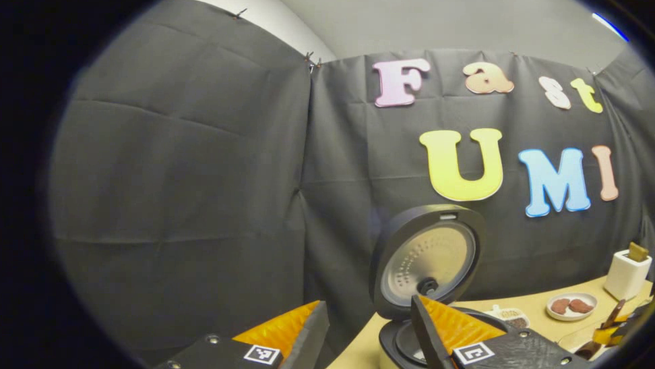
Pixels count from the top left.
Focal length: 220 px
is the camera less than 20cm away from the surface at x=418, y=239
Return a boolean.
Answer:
false
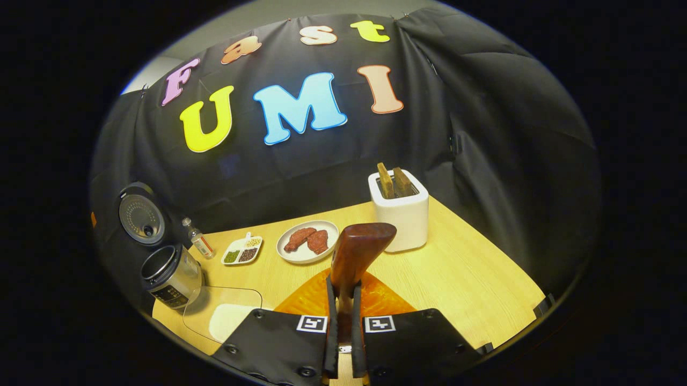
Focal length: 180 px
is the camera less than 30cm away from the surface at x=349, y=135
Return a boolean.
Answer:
false
